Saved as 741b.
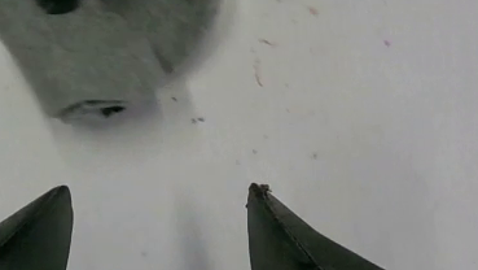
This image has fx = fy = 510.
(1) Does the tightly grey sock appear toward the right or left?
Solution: left
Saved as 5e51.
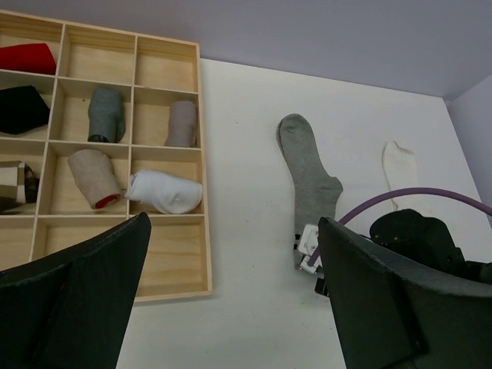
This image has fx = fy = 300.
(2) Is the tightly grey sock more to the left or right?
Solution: left
